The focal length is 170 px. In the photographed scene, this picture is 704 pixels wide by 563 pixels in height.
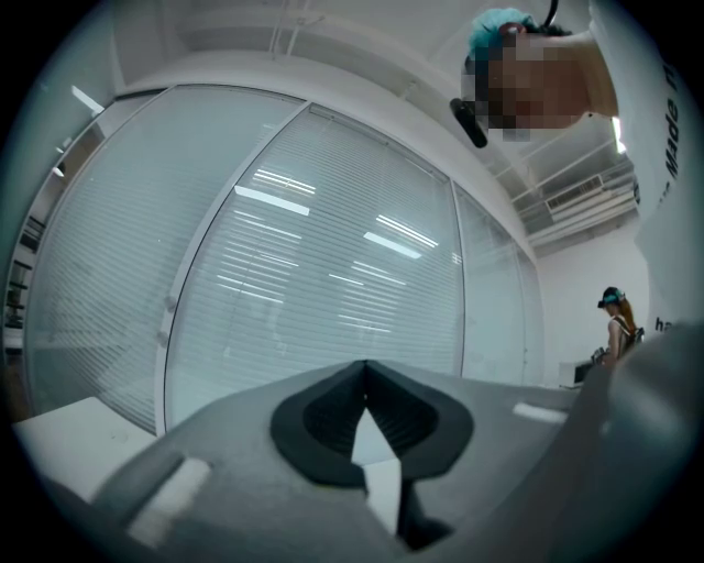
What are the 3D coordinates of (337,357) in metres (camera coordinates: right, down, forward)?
(-0.060, 0.258, 0.522)

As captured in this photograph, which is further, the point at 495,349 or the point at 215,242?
the point at 495,349

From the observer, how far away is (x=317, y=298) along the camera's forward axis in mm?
543

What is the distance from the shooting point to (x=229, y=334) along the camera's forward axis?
39.9cm

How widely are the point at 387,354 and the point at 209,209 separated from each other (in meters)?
0.844

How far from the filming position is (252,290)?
45.8cm

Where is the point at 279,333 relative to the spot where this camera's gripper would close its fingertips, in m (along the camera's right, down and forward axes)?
(-0.235, 0.107, 0.354)

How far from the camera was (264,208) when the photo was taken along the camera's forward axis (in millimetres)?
529

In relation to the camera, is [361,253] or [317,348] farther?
[361,253]

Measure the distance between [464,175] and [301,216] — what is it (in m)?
1.936

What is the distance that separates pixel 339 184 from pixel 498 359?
1.662 metres

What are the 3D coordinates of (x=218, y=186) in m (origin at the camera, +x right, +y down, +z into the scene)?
(-0.507, -0.351, 0.462)

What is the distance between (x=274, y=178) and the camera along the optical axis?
0.570 metres

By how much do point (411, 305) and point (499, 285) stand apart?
1.161m

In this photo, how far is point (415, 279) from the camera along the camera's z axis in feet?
2.505

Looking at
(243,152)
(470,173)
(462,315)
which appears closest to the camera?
(243,152)

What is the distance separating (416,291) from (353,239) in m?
0.377

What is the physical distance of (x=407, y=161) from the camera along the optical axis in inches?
40.58

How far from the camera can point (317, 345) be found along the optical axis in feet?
1.657

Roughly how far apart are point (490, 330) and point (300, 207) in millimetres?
1438

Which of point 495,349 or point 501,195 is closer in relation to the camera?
point 495,349

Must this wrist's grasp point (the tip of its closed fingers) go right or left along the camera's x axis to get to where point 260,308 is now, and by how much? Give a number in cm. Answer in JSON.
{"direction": "left", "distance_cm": 29.4}

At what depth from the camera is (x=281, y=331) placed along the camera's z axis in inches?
18.43

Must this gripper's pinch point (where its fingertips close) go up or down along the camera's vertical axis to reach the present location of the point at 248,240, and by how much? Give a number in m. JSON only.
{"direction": "up", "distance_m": 0.187}

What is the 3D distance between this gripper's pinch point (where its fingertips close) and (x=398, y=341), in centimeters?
59.6

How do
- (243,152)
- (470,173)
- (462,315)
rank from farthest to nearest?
1. (470,173)
2. (462,315)
3. (243,152)

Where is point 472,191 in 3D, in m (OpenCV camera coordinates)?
(1.254, -0.953, 1.433)
